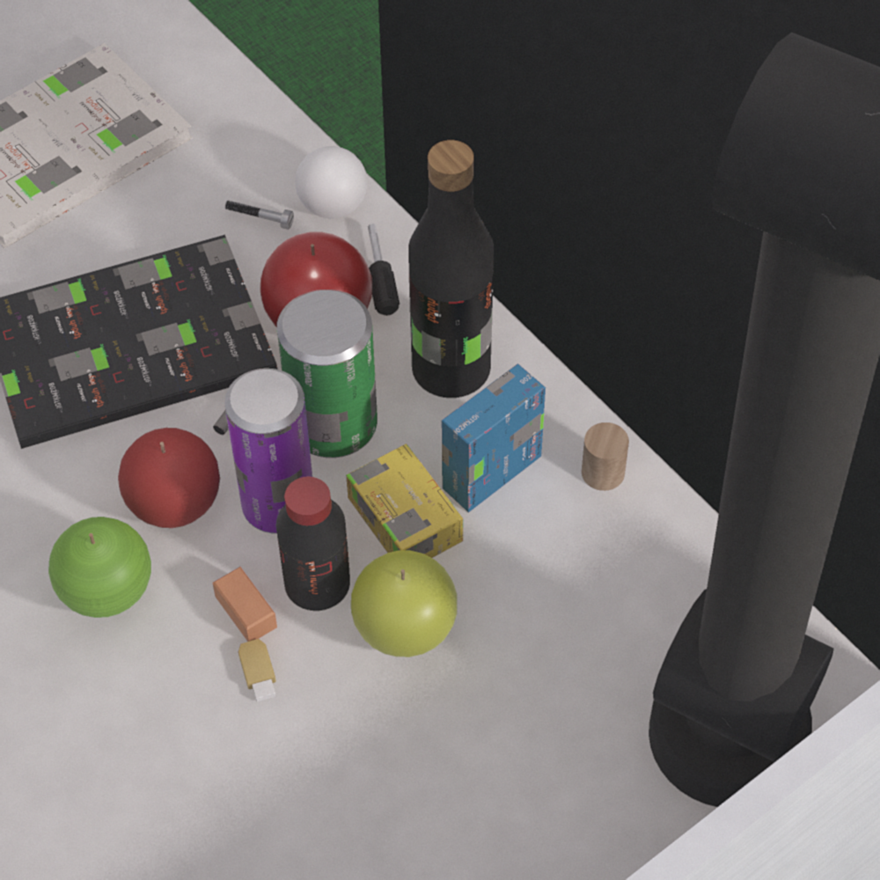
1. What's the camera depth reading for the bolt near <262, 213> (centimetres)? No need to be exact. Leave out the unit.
158
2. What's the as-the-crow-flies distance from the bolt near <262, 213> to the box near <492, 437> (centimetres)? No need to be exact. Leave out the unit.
32
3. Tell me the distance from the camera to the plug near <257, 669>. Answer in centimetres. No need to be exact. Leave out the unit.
135
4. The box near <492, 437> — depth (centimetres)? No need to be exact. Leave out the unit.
138
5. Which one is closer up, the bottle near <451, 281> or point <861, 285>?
point <861, 285>
